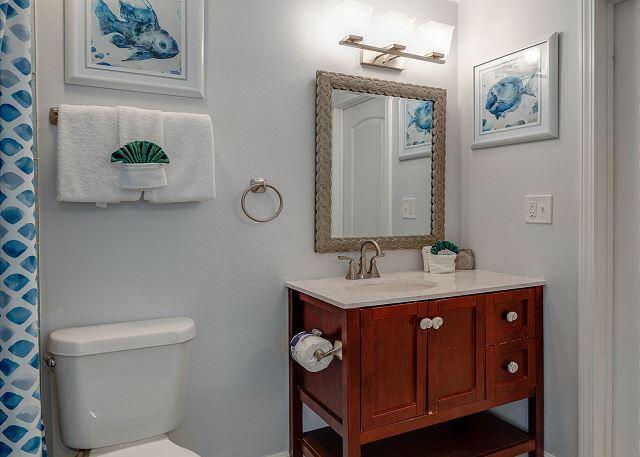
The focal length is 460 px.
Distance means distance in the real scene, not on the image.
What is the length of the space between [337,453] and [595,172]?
1.48 meters

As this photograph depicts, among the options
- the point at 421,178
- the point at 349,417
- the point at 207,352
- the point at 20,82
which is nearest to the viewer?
the point at 20,82

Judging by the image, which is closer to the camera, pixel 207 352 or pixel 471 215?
pixel 207 352

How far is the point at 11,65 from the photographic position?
3.40ft

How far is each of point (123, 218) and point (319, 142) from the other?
856 mm

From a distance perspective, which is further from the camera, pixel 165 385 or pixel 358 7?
pixel 358 7

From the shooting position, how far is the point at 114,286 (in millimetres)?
1675

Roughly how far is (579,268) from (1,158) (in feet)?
6.33

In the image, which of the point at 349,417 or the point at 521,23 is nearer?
the point at 349,417

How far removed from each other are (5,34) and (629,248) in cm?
206

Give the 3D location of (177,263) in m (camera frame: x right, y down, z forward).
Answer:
(-0.55, 0.14, 1.78)

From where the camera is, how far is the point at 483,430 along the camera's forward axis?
2.04 metres

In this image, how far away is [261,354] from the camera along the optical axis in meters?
1.94

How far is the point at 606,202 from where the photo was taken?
176 centimetres

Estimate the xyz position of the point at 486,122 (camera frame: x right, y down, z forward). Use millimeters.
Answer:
(801, -510, 2201)

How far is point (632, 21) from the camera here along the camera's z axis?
5.54 ft

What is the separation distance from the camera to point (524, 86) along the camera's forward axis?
6.59ft

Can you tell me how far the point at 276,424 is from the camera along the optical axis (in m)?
1.98

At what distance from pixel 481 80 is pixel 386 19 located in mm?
555

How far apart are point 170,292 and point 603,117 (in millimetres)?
1789

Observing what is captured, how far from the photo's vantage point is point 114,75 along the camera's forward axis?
1.65 metres

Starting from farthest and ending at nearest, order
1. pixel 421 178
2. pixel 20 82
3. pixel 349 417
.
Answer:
pixel 421 178, pixel 349 417, pixel 20 82

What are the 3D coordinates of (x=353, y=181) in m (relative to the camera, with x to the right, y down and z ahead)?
(0.15, -0.21, 2.09)
